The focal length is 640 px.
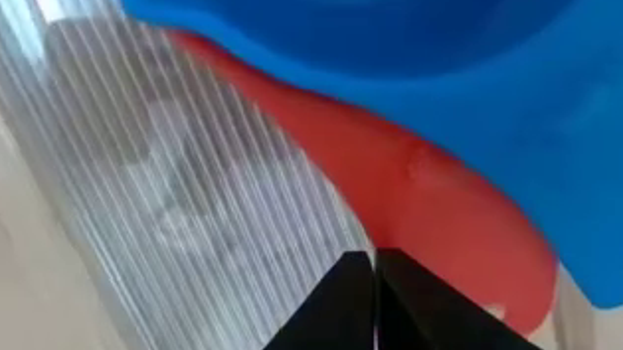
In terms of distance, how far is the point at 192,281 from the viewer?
0.552ft

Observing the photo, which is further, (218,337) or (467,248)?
(218,337)

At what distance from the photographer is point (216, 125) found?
15.6 cm

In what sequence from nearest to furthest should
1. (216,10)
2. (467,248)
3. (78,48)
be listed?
(216,10), (467,248), (78,48)

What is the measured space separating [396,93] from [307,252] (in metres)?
0.083

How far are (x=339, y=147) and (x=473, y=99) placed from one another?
22 millimetres

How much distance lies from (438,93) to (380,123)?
0.011 m

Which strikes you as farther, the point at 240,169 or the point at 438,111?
the point at 240,169

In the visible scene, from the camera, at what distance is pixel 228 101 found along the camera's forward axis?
154 mm

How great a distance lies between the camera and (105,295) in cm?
16.7

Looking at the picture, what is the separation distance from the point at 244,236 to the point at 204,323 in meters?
0.027

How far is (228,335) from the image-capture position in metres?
0.174

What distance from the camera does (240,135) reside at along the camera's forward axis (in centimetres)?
15.7

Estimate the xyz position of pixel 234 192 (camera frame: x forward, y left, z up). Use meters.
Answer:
(0.162, 0.019, -0.004)

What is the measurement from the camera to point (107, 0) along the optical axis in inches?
5.66

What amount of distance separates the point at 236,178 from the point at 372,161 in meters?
0.062

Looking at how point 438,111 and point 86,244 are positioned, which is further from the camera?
point 86,244

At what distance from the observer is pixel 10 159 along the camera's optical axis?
0.153 meters

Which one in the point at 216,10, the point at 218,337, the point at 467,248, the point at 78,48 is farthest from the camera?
the point at 218,337

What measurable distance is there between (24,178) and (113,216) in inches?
0.90

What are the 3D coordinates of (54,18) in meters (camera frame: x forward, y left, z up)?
(0.144, 0.058, 0.035)

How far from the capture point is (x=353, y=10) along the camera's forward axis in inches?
5.15

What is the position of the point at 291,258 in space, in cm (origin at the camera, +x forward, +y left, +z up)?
(16.9, 0.5, -2.2)
